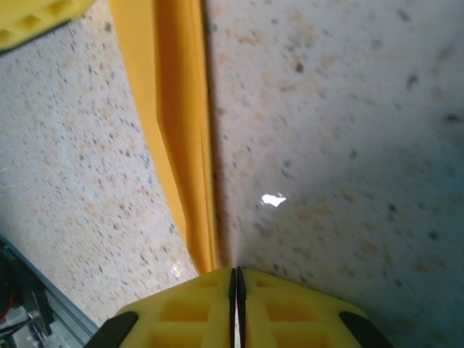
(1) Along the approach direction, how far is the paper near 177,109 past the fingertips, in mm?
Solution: 17mm in the pointing direction.
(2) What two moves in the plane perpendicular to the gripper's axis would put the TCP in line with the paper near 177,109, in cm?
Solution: Shift 1.8cm left and 5.3cm up.
